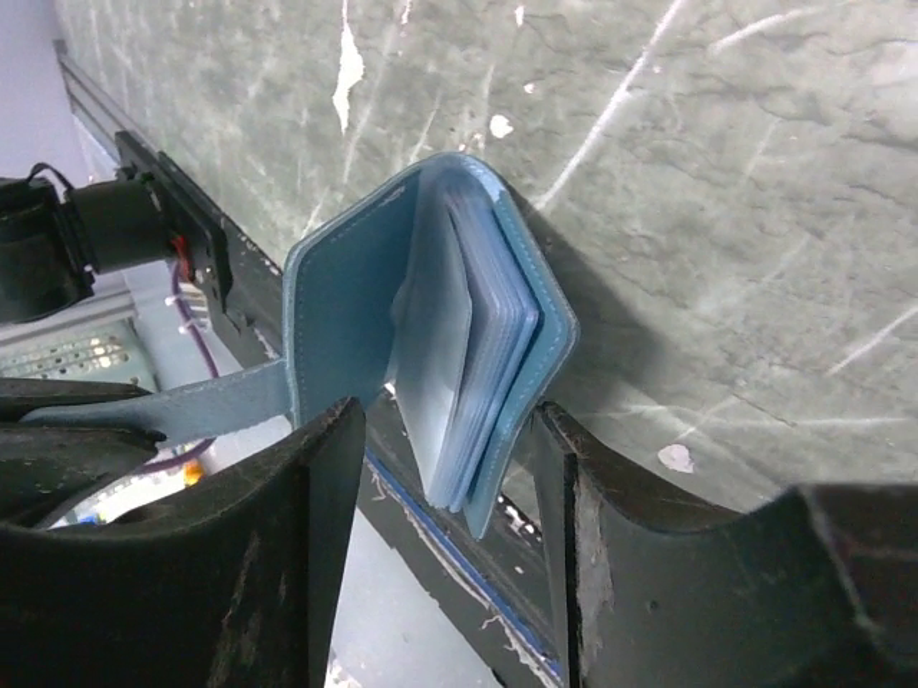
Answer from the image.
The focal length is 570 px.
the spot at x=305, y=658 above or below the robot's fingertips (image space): below
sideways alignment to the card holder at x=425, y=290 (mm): left: 11
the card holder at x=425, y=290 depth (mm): 172
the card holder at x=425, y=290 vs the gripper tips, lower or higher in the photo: higher
